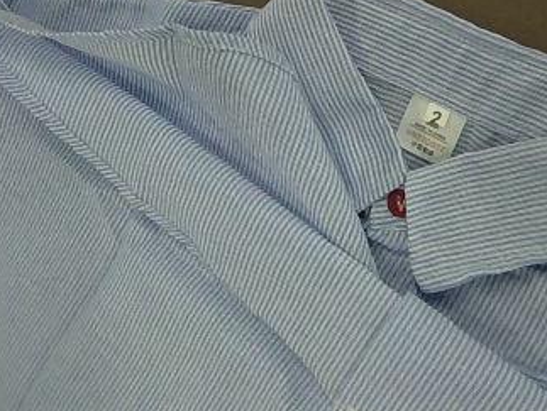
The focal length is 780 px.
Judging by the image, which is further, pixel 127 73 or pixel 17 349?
pixel 17 349

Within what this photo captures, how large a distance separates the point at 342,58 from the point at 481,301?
0.12 meters

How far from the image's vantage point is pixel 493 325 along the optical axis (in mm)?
334

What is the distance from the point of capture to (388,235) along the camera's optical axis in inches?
13.73

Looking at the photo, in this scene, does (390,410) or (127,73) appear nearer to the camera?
(390,410)

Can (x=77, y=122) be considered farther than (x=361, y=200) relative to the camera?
Yes

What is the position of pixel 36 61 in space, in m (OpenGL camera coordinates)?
(-0.122, 0.074, -0.398)

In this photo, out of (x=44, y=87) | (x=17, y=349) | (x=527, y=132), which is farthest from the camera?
(x=17, y=349)

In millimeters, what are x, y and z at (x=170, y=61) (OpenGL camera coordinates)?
(-48, 67, -358)

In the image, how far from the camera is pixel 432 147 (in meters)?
0.34

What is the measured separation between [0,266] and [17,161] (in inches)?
2.33

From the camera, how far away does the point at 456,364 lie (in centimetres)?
32.3

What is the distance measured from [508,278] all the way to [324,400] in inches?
4.04

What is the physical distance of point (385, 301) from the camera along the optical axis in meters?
0.33

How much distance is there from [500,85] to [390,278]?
9.7 centimetres

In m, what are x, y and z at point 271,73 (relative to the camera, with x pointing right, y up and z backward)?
(-0.001, 0.058, -0.340)

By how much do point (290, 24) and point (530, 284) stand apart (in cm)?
15.1

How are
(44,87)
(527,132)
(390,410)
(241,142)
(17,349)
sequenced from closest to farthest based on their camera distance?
(527,132) → (390,410) → (241,142) → (44,87) → (17,349)

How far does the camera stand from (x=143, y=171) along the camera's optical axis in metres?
0.38

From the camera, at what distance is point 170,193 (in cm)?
37.3

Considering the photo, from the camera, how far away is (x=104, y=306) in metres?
0.41

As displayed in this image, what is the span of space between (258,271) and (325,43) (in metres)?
0.11

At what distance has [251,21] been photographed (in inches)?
14.11
